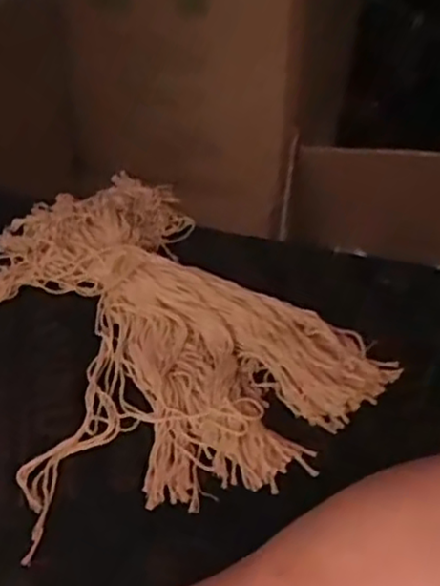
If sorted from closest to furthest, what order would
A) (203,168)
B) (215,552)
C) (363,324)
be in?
1. (215,552)
2. (363,324)
3. (203,168)

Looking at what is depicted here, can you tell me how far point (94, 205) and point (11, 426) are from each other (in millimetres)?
259

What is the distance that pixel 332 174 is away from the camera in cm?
121.0

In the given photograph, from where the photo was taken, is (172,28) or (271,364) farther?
(172,28)

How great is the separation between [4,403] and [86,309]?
12.2 centimetres

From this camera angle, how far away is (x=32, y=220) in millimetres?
662

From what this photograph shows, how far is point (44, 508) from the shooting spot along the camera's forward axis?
0.399 meters

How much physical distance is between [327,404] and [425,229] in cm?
96.5

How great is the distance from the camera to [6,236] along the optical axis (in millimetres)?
655

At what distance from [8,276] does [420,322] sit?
1.204 feet

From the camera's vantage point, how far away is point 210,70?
4.301 feet

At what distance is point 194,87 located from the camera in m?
1.388

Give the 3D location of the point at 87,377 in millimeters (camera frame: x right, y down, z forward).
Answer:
(-98, 62, 496)

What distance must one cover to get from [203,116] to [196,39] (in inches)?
10.23

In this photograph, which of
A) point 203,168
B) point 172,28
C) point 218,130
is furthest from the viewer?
point 203,168

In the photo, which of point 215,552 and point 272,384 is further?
point 272,384

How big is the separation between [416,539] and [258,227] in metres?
1.585

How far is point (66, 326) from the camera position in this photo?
0.551 metres

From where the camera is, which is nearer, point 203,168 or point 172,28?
point 172,28

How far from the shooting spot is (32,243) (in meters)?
0.627

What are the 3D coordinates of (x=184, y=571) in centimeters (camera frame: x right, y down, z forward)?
(-1.9, 15.5, 36.9)

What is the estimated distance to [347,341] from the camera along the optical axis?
0.498 meters

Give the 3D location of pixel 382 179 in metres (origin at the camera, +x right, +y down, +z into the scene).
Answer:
(0.269, -0.186, 1.209)
